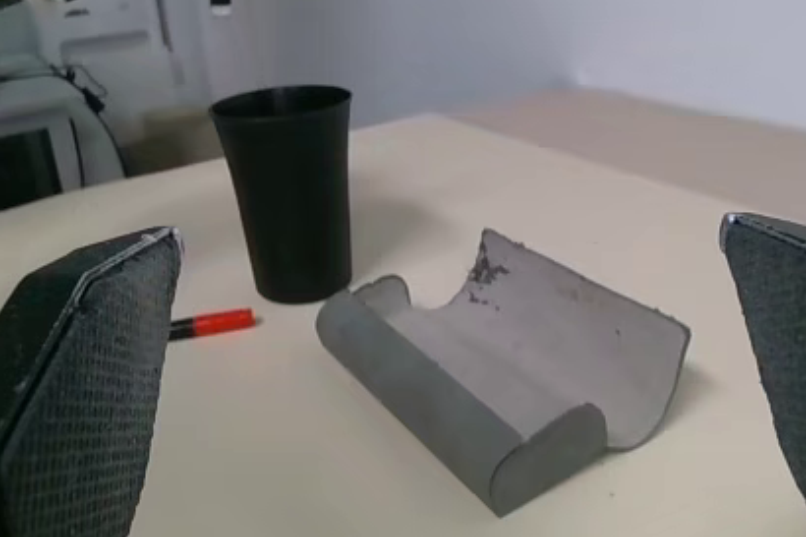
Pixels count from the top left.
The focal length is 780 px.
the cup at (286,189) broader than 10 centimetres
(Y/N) N
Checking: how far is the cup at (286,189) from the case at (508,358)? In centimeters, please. 14.7
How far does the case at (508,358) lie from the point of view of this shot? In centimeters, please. 37.8
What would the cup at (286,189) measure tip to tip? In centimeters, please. 12.7
